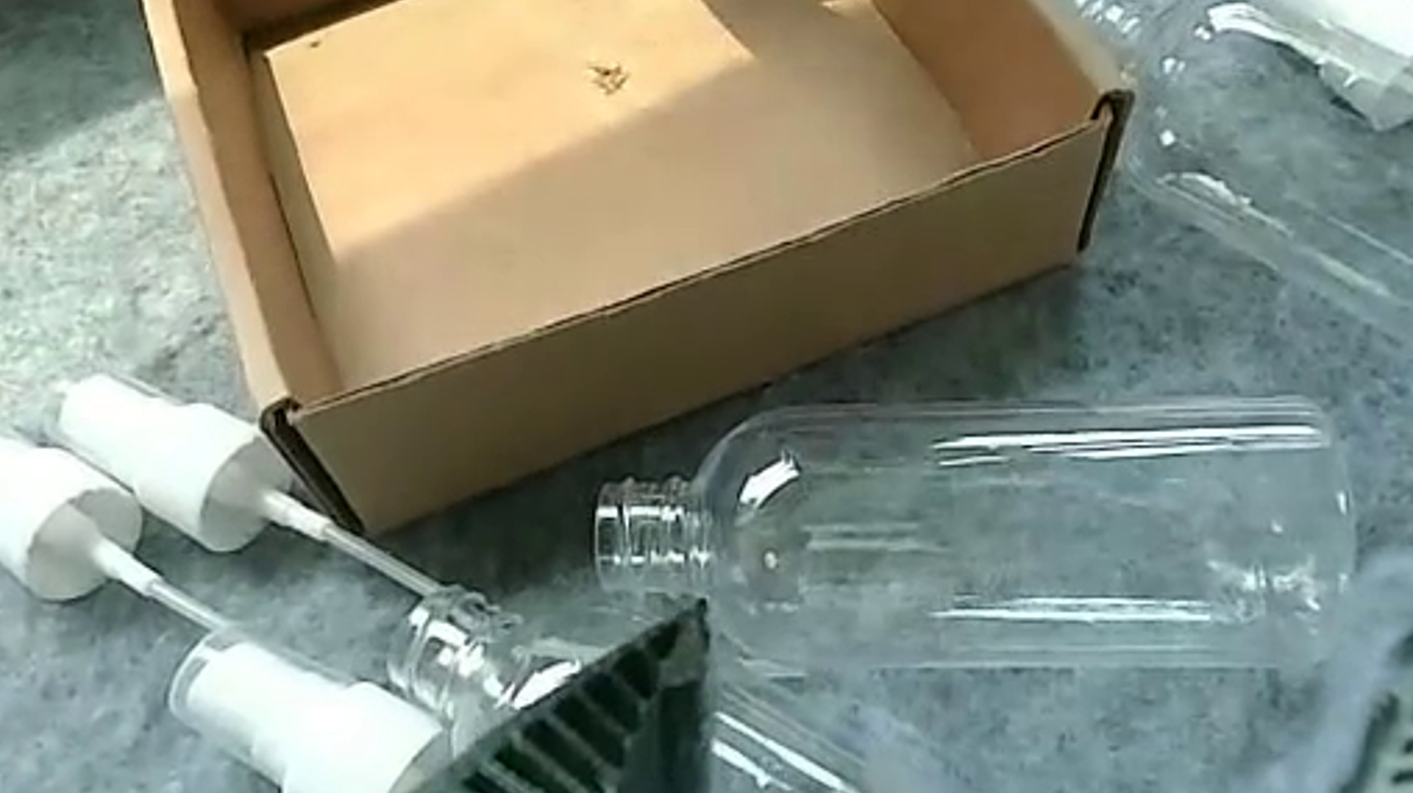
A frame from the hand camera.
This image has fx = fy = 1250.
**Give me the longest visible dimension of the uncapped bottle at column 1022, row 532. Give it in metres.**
0.131m

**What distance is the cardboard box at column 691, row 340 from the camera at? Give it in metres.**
0.215m

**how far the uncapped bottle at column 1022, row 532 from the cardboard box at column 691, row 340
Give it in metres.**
0.067m

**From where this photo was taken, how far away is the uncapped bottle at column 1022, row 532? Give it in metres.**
0.220m

